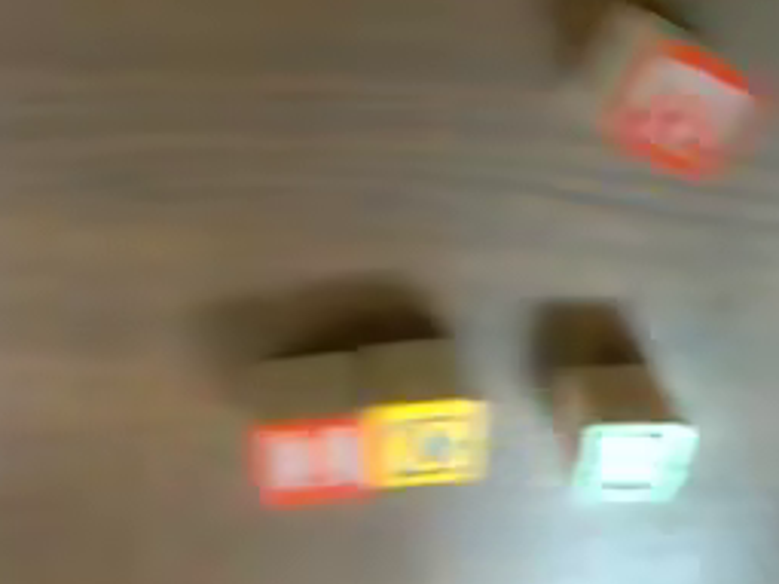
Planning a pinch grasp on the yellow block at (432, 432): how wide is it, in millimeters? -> 35
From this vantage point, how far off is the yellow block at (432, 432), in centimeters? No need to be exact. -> 28
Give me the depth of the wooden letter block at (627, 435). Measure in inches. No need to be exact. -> 12
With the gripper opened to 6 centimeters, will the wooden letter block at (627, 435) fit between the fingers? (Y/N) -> Y
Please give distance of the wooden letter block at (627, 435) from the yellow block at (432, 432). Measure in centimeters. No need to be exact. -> 6
